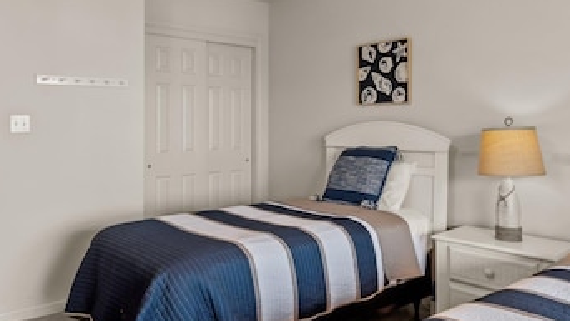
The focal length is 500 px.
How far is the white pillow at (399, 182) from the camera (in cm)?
330.1
